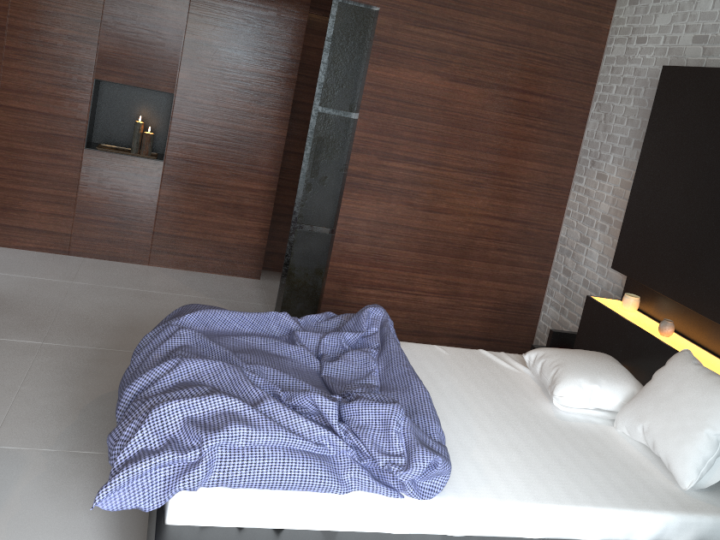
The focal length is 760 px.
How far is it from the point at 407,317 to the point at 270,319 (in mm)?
1728

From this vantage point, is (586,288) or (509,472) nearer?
(509,472)

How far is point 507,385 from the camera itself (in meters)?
3.49

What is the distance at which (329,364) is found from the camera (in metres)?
3.02

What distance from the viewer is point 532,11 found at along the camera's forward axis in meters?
4.56

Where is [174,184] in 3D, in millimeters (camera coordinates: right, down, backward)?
(-1373, -635, -5600)

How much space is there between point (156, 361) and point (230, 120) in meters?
3.09

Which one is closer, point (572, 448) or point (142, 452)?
point (142, 452)

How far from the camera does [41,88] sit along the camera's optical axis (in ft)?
17.1

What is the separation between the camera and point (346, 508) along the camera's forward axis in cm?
232

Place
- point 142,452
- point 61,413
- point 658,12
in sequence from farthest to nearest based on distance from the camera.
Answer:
1. point 658,12
2. point 61,413
3. point 142,452

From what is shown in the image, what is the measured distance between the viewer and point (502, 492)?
2531 mm

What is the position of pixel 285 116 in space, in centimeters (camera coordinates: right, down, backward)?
(-56, -115, -563)

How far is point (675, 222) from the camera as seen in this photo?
3.61 m

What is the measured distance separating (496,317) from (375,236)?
103 cm

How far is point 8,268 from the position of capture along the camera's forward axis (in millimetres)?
5067

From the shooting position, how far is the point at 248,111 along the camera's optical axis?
5.56 metres

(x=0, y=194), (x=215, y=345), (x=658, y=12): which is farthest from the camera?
(x=0, y=194)

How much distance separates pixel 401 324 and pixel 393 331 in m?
1.30

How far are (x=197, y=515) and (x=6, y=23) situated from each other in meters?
4.17

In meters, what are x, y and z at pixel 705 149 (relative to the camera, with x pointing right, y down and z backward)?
(1.62, -0.56, -3.45)

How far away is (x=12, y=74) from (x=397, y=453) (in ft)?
13.8

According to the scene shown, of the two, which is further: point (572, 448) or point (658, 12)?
point (658, 12)
